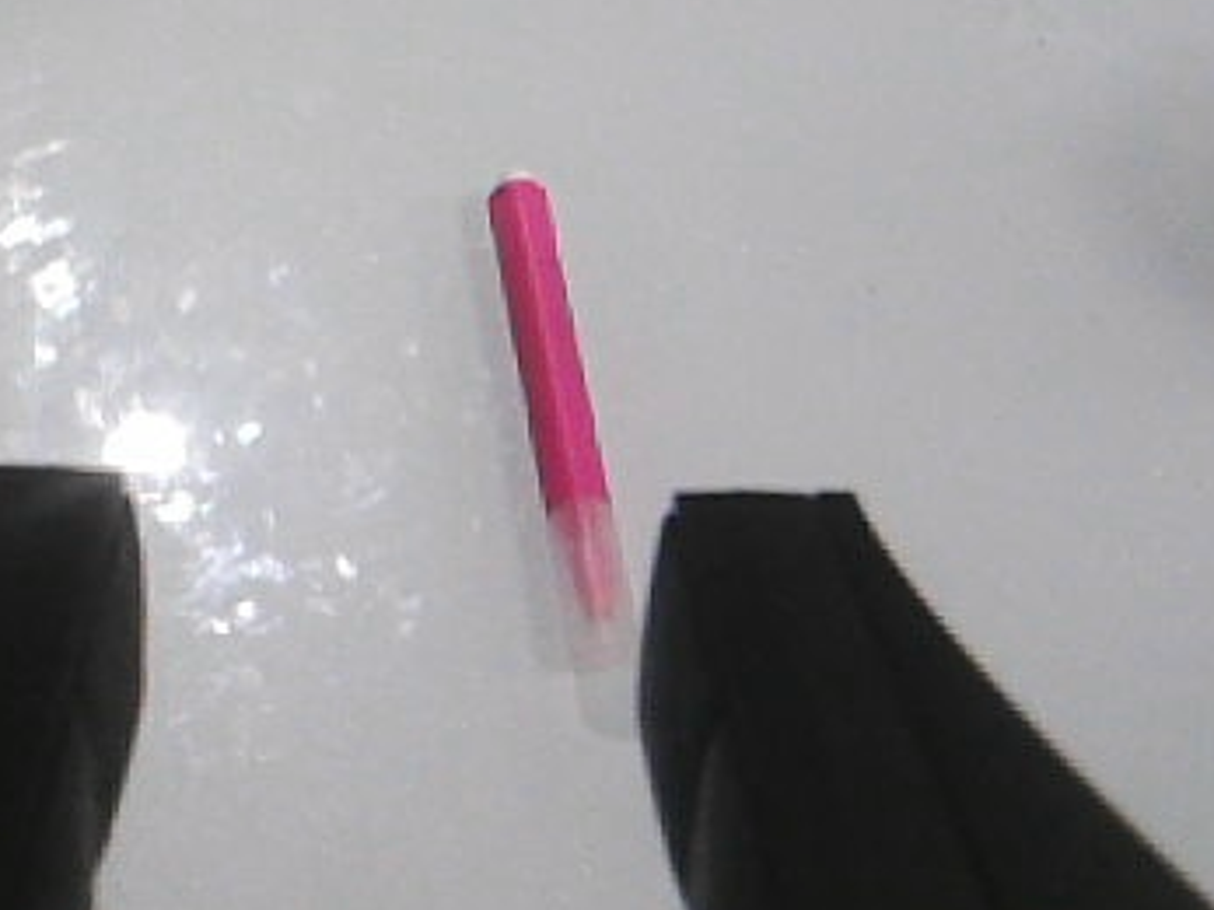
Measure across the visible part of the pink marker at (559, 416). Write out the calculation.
Physical size ≈ 12.1 cm
Edge pixels: (511, 176), (608, 653)
Size in the image = √((608 − 511)² + (653 − 176)²) = 487 px
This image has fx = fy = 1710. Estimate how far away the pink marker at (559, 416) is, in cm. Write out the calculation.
Distance = focal length × physical size / size in the image = 1710 × 12.1 / 487 = 42.5 cm
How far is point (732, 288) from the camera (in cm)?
43.6
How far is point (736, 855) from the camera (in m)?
0.086
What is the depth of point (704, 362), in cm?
42.2
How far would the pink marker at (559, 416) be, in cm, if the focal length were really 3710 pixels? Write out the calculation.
Distance = focal length × physical size / size in the image = 3710 × 12.1 / 487 = 92.2 cm
